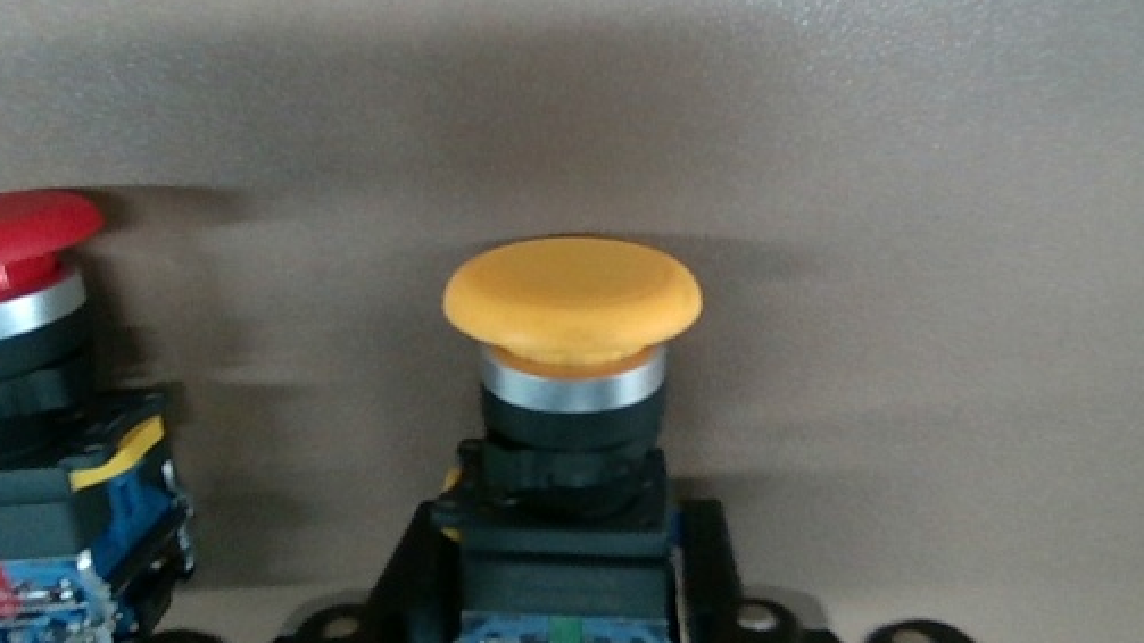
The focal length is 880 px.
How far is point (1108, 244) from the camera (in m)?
0.155
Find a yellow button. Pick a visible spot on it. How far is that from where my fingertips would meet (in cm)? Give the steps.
Where the fingertips would meet: at (568, 546), depth ~ 16.4 cm
Yellow button: at (553, 301), depth ~ 13.2 cm
Ahead = object depth - fingertip depth = 13.2 - 16.4 = -3.2 cm
Right of the fingertips ~ 0.0 cm
Down from the fingertips ~ -4.9 cm
Total distance = sqrt(ahead**2 + right**2 + down**2) = sqrt((-3.2)**2 + 0.0**2 + (-4.9)**2) = 5.9 cm
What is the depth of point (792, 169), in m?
0.153
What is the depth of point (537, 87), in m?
0.150
